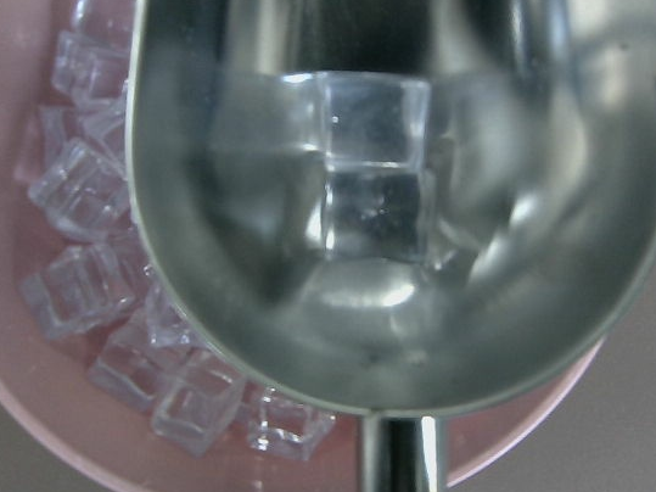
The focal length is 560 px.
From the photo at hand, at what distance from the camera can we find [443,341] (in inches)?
3.99

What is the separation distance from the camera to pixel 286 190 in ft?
0.365

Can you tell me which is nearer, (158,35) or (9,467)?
(158,35)

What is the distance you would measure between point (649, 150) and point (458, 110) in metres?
0.037

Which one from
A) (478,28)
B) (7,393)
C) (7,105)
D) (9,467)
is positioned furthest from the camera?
(9,467)

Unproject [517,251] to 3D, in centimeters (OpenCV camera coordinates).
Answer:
(3.6, 0.1, 10.6)

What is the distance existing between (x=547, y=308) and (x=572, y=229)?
0.016 meters

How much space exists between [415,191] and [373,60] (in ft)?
0.095

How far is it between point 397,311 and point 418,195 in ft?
0.078

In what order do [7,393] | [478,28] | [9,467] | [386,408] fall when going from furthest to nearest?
1. [9,467]
2. [7,393]
3. [478,28]
4. [386,408]

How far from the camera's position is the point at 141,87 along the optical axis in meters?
0.104

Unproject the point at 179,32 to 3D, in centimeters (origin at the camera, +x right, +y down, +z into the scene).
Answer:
(-2.8, -4.0, 10.6)

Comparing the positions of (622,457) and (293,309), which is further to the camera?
(622,457)

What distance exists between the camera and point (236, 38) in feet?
0.358

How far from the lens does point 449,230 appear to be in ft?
0.359

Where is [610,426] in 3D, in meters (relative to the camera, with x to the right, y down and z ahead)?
(0.126, 0.081, 0.248)

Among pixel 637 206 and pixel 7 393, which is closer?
pixel 637 206

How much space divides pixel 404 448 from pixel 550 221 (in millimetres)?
50

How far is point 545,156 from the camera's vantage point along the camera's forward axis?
0.110m

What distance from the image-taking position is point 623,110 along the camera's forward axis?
10.7 cm

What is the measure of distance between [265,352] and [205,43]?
0.195ft

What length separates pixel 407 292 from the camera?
10.6cm

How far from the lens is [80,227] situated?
0.212 m
